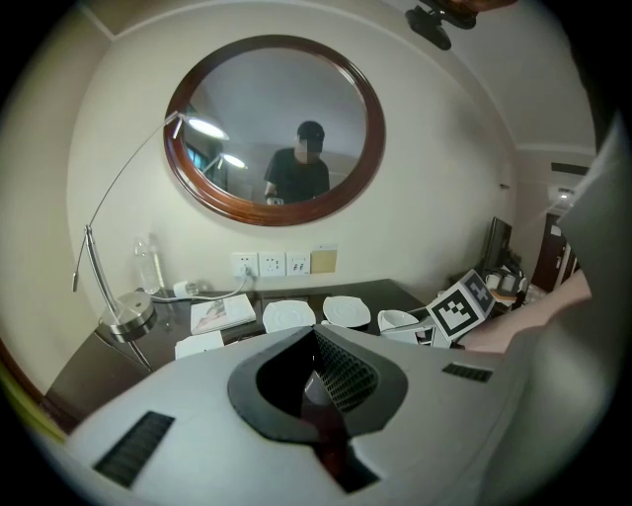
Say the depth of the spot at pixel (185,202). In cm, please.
It's about 39.0 centimeters away.
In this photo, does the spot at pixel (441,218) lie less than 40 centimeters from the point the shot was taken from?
No
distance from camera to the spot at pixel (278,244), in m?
Estimated at 0.511 meters.
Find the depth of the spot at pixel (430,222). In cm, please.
66.9 centimeters or so.
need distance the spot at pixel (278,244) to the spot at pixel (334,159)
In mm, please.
Roughly 353 millimeters.
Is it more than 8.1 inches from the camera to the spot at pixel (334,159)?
Yes
